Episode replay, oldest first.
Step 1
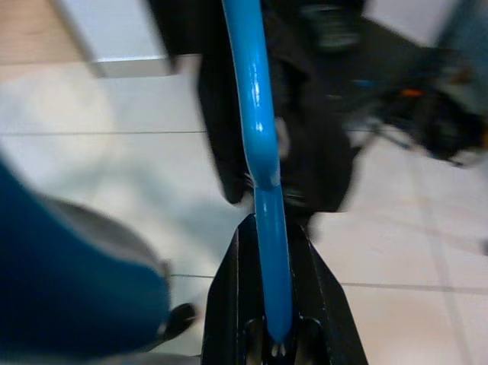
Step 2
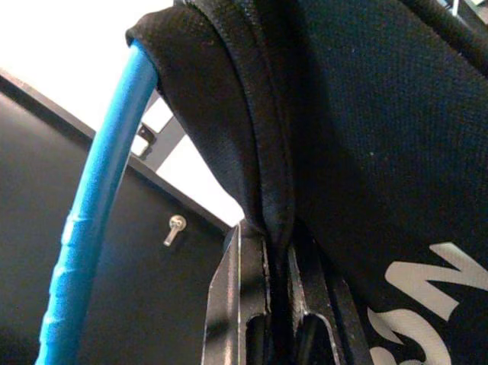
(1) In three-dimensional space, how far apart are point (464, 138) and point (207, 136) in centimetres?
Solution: Approximately 5.2 cm
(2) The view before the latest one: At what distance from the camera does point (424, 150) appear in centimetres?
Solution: Approximately 100.3 cm
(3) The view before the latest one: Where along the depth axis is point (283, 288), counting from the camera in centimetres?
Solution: Approximately 6.4 cm
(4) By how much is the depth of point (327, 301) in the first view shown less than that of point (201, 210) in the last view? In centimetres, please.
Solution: 90.8 cm
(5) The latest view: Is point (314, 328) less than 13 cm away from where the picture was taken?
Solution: Yes
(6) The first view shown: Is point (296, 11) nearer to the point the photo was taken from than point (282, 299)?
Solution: No
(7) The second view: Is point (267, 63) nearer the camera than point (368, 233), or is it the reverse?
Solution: Point (267, 63)
